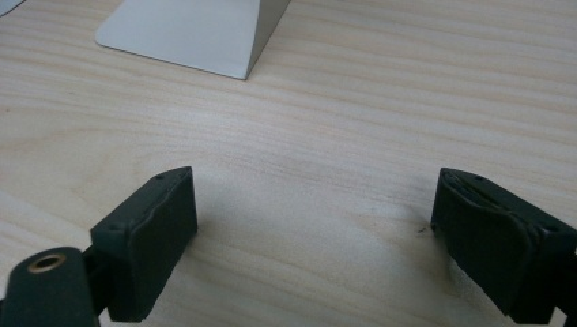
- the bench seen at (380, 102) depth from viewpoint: 12.8 centimetres
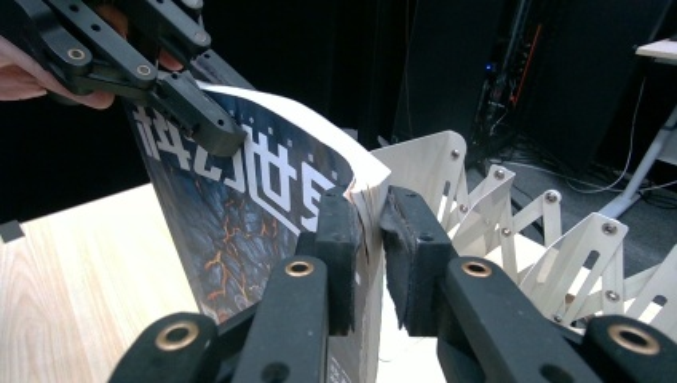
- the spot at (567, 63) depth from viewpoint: 162.7 centimetres
